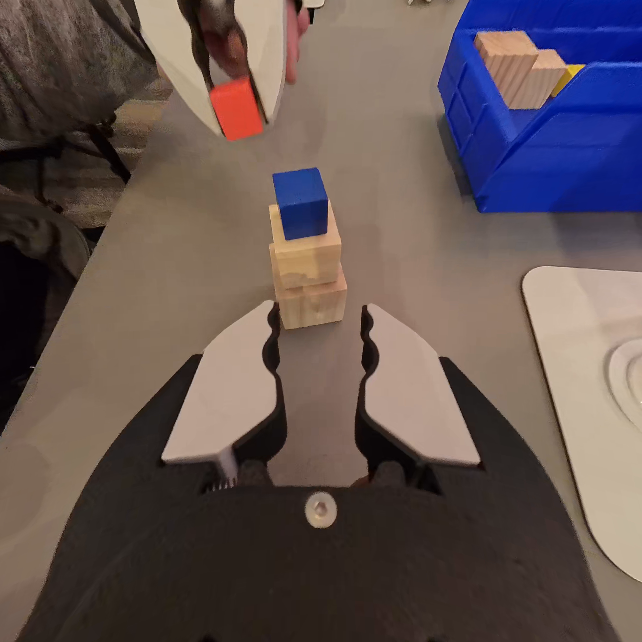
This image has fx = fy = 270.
Operator: Camera-to-blue cube at [302, 203] range in centimetres? No need to be exact.
Robot: 13
Operator: From the camera, how far is the grey table at [399, 225] in centimetres? No need to be exact.
Robot: 28
Operator: What distance is the largest plain wooden cube at [312, 305] from the camera at in centimetres? No need to be exact.
Robot: 20
Operator: From where the camera stands, is the smaller plain cube at [305, 253] or the point at [287, 375] closer?
Robot: smaller plain cube at [305, 253]
